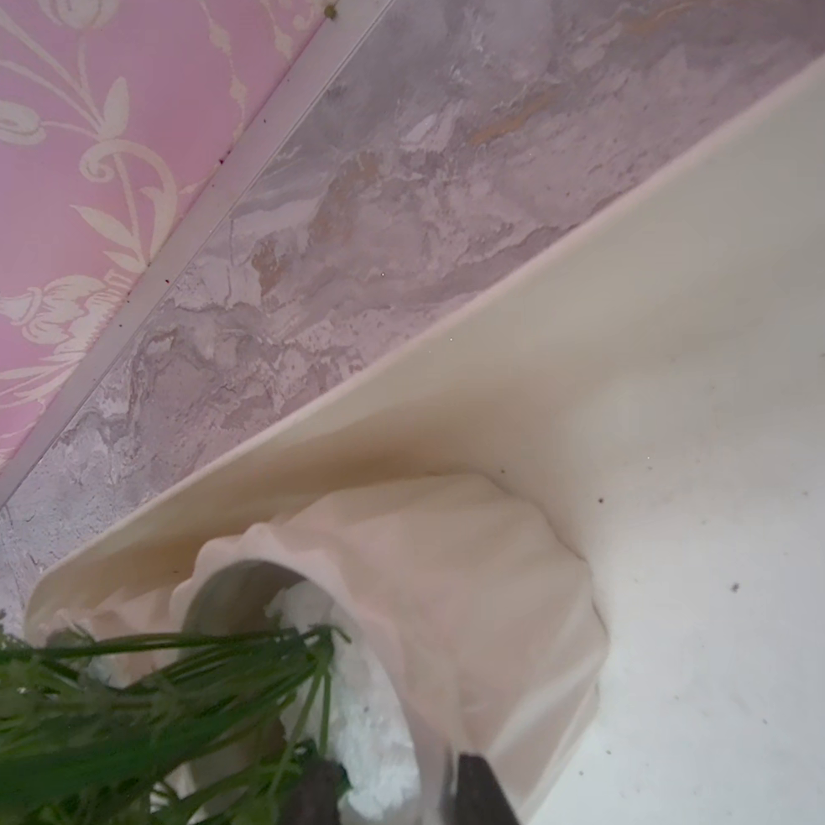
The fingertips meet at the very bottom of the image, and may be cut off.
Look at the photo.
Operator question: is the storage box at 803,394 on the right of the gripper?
Yes
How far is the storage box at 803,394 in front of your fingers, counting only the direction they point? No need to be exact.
About 6 centimeters, forward only.
